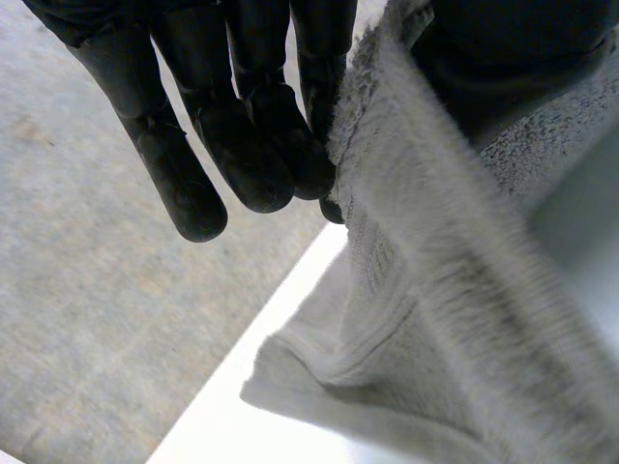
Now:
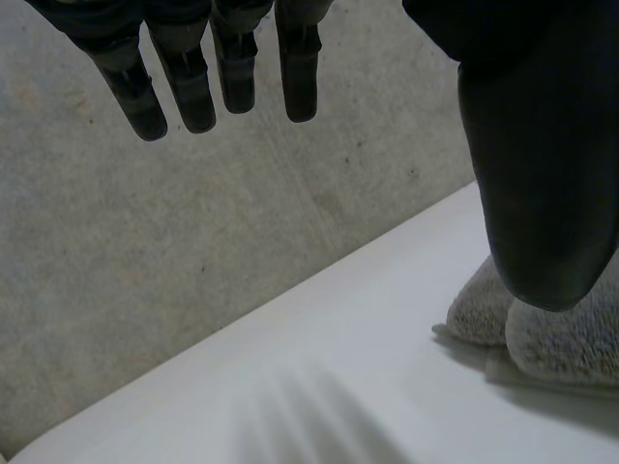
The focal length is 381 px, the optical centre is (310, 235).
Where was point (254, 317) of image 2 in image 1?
[296, 276]
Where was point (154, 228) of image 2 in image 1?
[161, 229]
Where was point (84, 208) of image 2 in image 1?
[83, 235]
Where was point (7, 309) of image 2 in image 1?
[48, 366]
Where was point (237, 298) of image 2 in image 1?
[270, 267]
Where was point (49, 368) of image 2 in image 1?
[116, 408]
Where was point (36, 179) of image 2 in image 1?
[20, 223]
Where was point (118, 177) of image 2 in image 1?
[104, 191]
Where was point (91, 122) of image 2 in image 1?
[52, 145]
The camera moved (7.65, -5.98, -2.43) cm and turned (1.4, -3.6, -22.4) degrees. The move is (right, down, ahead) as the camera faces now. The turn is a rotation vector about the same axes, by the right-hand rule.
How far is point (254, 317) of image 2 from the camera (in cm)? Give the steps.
In image 1: (296, 276)
Lens distortion: small
With the camera's turn undone = (296, 276) rotated by (-1.4, 3.6, 22.4) degrees = (303, 281)
Parallax in x = 303 - 254 = 49 px
Pixels from centre = 303 - 310 = -7 px
Depth = (focal length × move right - pixels from centre × move ahead) / parallax = (381 × 7.65 - (-7) × (-2.43)) / 49 = (2914.65 - 17.01) / 49 = 2897.64 / 49 = 59.1 cm
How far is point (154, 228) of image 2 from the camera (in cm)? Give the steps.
In image 1: (161, 229)
Lens distortion: small
With the camera's turn undone = (161, 229) rotated by (-1.4, 3.6, 22.4) degrees = (199, 188)
Parallax in x = 199 - 154 = 45 px
Pixels from centre = 199 - 310 = -111 px
Depth = (focal length × move right - pixels from centre × move ahead) / parallax = (381 × 7.65 - (-111) × (-2.43)) / 45 = (2914.65 - 269.73) / 45 = 2644.92 / 45 = 58.8 cm
